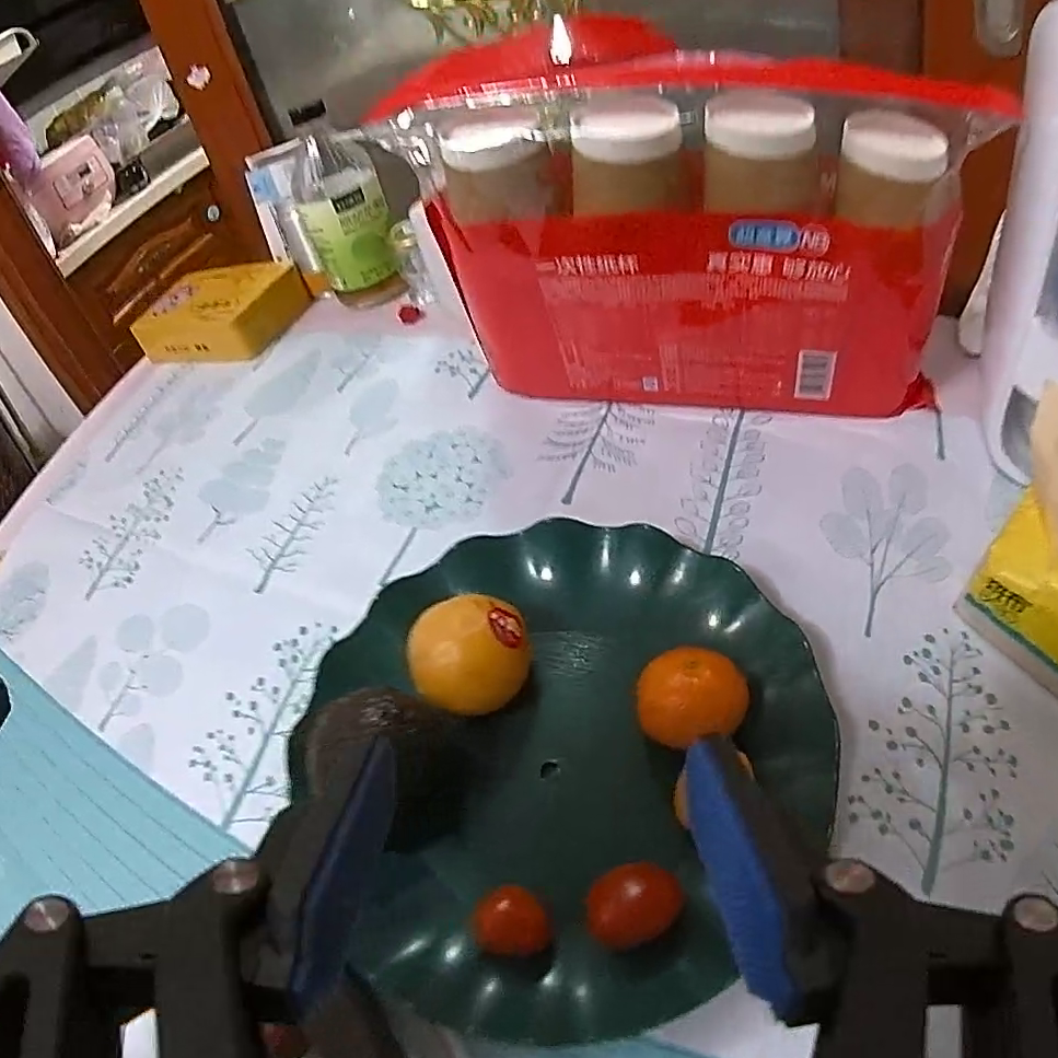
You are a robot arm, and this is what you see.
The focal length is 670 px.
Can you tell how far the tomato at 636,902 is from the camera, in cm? approximately 22.2 cm
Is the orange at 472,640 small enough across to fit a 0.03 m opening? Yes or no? no
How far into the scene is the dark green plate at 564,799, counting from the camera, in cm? approximately 27.5 cm
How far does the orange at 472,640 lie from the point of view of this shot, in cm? approximately 27.9 cm
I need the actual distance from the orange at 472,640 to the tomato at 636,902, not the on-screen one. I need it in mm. approximately 126 mm
